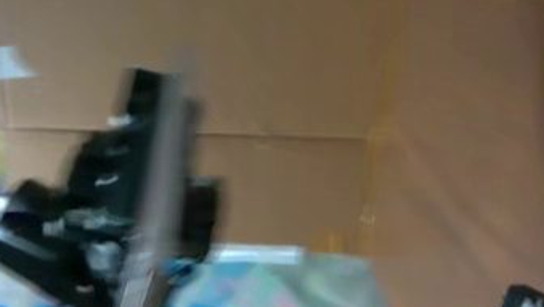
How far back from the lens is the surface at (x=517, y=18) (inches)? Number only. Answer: 17.6
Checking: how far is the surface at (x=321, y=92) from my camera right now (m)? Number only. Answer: 0.799
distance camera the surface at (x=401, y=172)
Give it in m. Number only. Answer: 0.716
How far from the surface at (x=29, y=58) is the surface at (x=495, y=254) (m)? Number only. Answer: 0.654
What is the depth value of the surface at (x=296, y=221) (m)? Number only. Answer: 0.889
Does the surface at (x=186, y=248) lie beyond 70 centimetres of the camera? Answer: no
